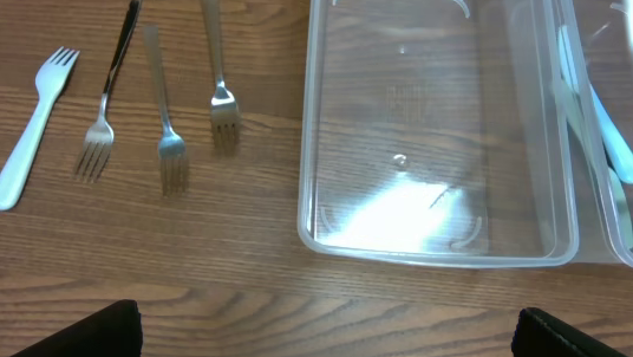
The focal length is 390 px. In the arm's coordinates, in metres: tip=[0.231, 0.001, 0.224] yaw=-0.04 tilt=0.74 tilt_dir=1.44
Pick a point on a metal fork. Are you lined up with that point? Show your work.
Metal fork: at (171, 149)
Spot straight below the gripper: (304, 301)
Error right in the image ~ -0.121 m
Error up in the image ~ 0.128 m
Image right, in the arm's axes = (cos(yaw), sin(yaw)) = (cos(-0.04), sin(-0.04)) = (0.999, -0.040)
Image up, in the arm's axes = (-sin(yaw), cos(yaw)) = (0.040, 0.999)
Move = error right * image right + error up * image up = -0.121 * (0.999, -0.040) + 0.128 * (0.040, 0.999) = (-0.116, 0.133) m
Target = tip + move = (0.231, 0.001) + (-0.116, 0.133) = (0.115, 0.134) m
Length of the move = sqrt((-0.116)**2 + 0.133**2) = 0.176 m
Lined up (within 0.02 m)? 0.176 >= 0.02, so no
